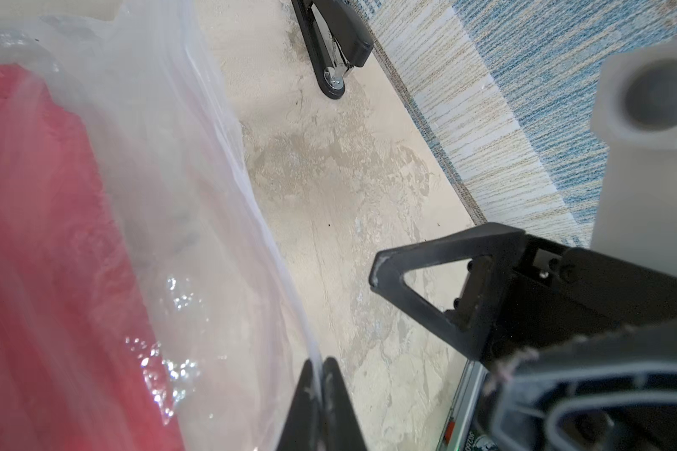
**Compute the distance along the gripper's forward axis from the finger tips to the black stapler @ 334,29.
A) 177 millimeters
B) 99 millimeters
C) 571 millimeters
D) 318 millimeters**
D) 318 millimeters

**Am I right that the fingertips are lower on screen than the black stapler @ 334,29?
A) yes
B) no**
A) yes

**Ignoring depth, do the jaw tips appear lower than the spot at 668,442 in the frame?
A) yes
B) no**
B) no

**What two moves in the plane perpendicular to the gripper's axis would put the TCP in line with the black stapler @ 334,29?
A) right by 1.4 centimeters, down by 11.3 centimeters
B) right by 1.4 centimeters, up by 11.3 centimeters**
B) right by 1.4 centimeters, up by 11.3 centimeters

